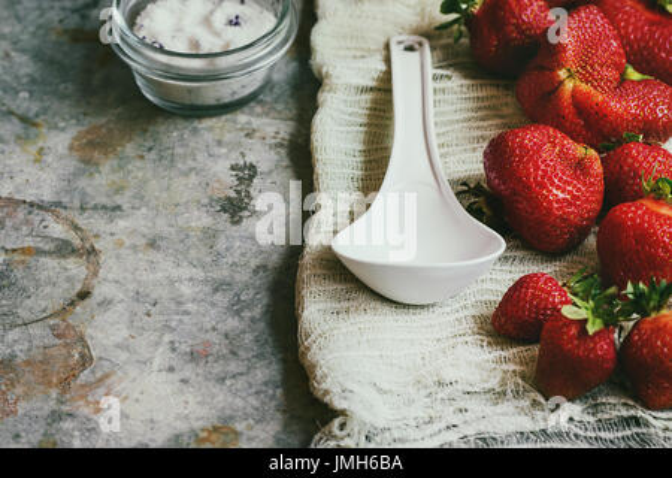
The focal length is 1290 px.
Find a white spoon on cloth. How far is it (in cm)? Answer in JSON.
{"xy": [415, 203], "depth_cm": 50.4}
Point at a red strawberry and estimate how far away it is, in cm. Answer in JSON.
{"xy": [545, 185], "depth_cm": 47.9}
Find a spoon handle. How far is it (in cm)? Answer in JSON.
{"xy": [412, 115], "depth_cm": 53.1}
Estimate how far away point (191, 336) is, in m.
0.48
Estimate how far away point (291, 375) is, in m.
0.47
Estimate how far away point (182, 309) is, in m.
0.48
